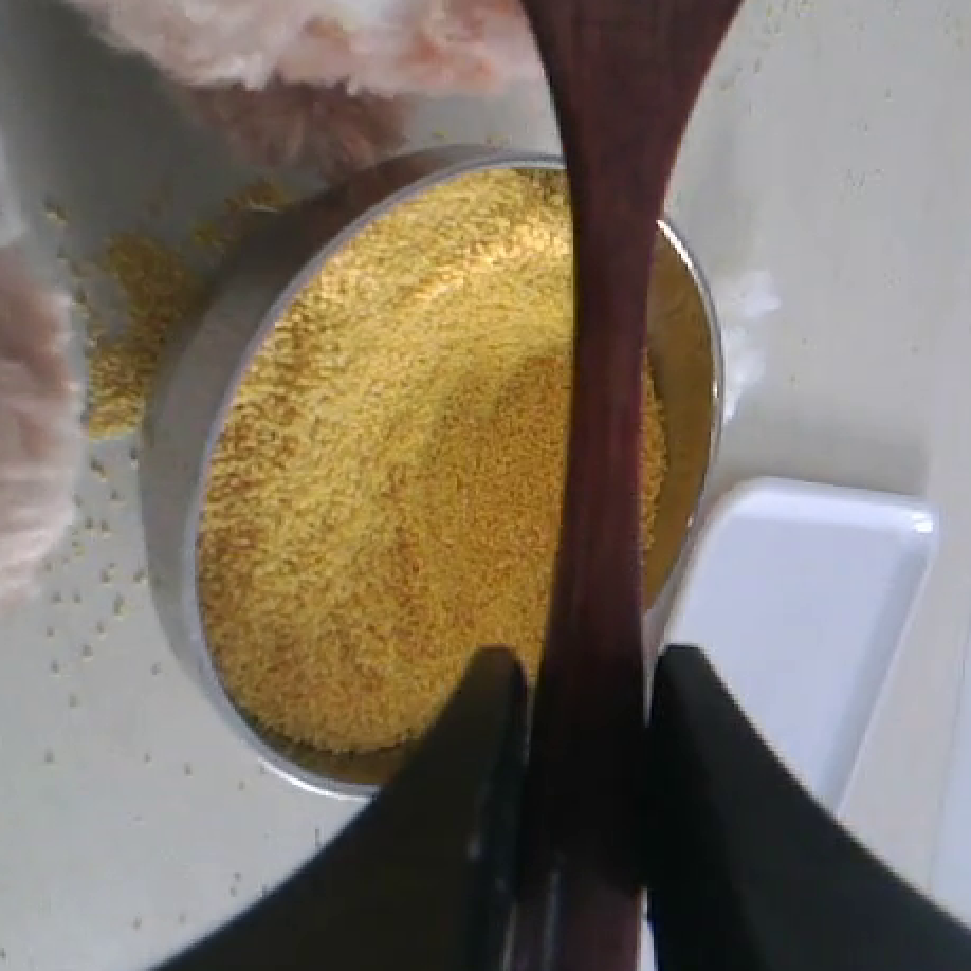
Prompt: How far should the hand move laterally to line up with the metal bowl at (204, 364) (m)?
Response: It comes to 0.063m to the left.

Prompt: How far should the hand move laterally to line up with the wooden spoon (m)?
Response: It comes to 0.004m to the right.

Prompt: Teleop check — nudging the hand 0.04m forward, would it still be short of the metal bowl? Write 1 for yes and 0 for no.
Response: 1

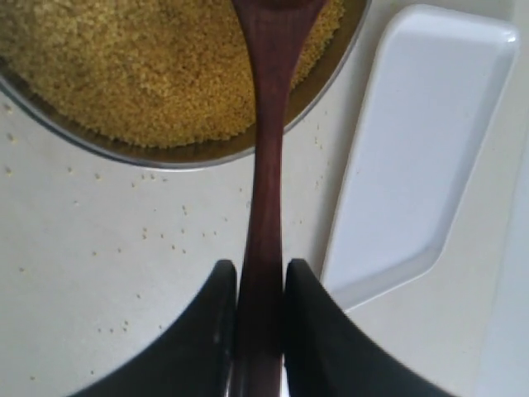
Prompt: How far should the hand move laterally to line up with the wooden spoon (m)?
Response: It comes to 0.004m to the right.

Prompt: How far should the hand move laterally to line up with the metal bowl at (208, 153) (m)?
Response: It comes to 0.019m to the left.

Prompt: Teleop check — nudging the hand 0.021m forward, would it still be short of the metal bowl? Write 1 for yes and 0 for no.
Response: 1

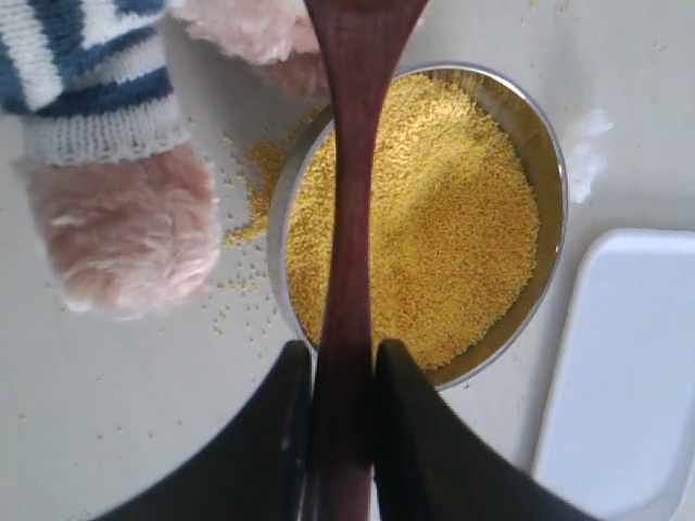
Prompt: How far should the hand move laterally to line up with the metal bowl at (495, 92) (m)?
Response: It comes to 0.065m to the right.

Prompt: How far should the hand move laterally to line up with the wooden spoon at (363, 35) (m)?
Response: It comes to 0.004m to the right.

Prompt: Teleop check — nudging the hand 0.085m forward, would it still be short of the metal bowl? Write 1 for yes and 0 for no.
Response: 1

